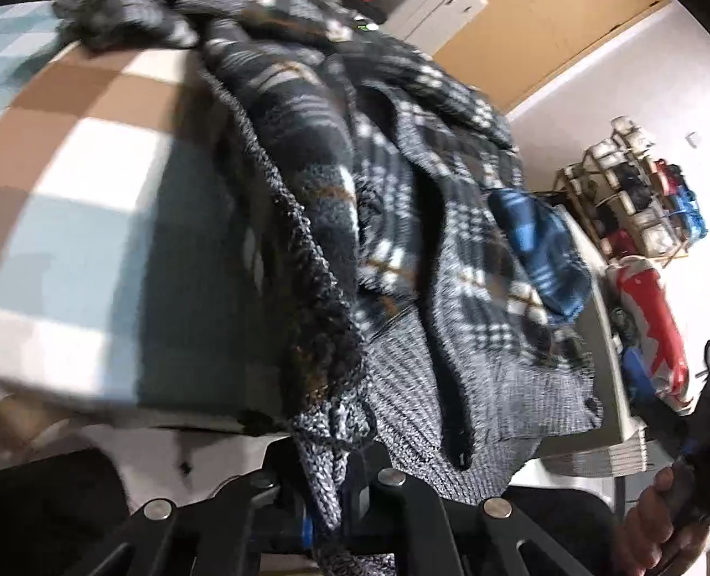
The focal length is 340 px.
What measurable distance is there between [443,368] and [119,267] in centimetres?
14.4

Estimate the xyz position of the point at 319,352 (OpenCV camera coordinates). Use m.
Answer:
(-0.009, 0.016, 0.081)

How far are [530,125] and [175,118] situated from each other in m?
2.298

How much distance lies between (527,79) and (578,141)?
1.682ft

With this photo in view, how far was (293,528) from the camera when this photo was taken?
0.196 ft

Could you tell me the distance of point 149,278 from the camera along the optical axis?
122 millimetres

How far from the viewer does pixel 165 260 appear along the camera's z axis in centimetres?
12.7

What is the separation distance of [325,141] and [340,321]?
7.4 centimetres

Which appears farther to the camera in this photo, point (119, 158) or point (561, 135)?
point (561, 135)

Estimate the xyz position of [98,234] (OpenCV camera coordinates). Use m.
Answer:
(-0.107, -0.026, 0.113)

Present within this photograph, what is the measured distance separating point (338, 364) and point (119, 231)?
0.113m

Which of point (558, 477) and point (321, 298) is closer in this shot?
point (321, 298)

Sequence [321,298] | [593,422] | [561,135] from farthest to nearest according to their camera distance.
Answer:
[561,135] > [593,422] > [321,298]

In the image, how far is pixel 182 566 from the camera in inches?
1.78

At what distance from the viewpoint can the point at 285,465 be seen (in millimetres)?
79

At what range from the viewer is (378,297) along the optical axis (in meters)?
0.146

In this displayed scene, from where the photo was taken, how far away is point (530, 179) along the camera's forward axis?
175.5cm

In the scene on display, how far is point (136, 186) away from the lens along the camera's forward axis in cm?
12.8

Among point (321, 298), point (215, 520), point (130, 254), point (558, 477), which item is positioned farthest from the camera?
point (558, 477)

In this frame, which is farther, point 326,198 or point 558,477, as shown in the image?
point 558,477

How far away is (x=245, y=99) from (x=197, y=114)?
0.144ft

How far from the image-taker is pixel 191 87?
16.2 centimetres

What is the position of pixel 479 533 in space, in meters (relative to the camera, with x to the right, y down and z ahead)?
(0.027, 0.049, 0.053)
